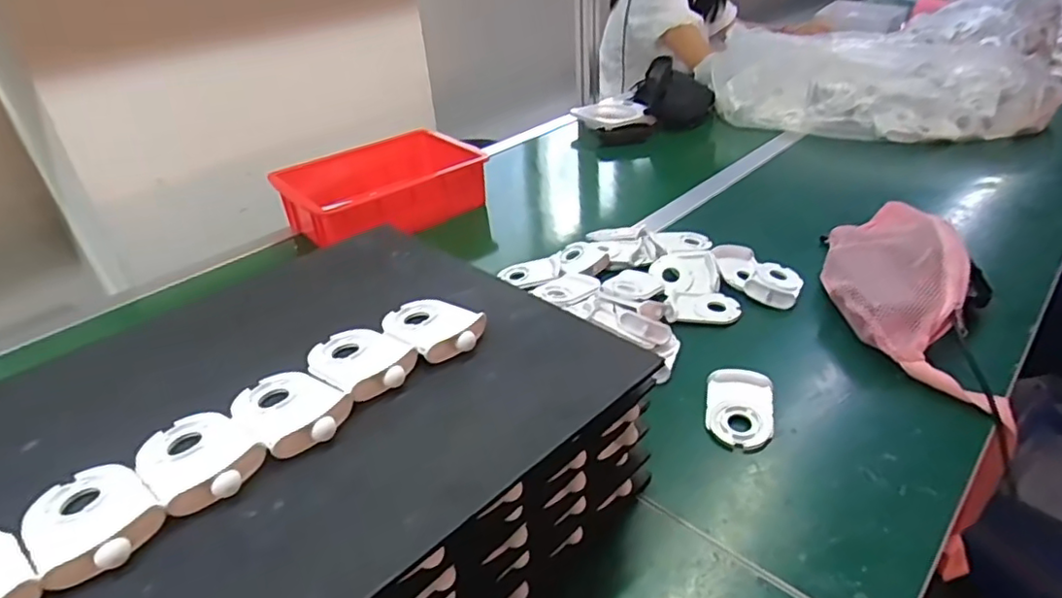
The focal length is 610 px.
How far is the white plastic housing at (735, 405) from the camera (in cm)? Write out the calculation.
Opposite edges: (741, 369), (741, 450)
Real size ≈ 7.6 cm
Size in pixels = 450 - 369 = 81 px
Depth = focal length · real size / size in pixels = 610 · 7.6 / 81 = 57.2 cm
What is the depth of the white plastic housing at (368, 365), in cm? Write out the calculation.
Opposite edges: (307, 362), (417, 362)
Real size ≈ 8.0 cm
Size in pixels = 417 - 307 = 110 px
Depth = focal length · real size / size in pixels = 610 · 8.0 / 110 = 44.4 cm
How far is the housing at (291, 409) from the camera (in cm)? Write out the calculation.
Opposite edges: (262, 378), (326, 441)
Real size ≈ 6.0 cm
Size in pixels = √((326 - 262)² + (441 - 378)²) = 90 px
Depth = focal length · real size / size in pixels = 610 · 6.0 / 90 = 40.7 cm
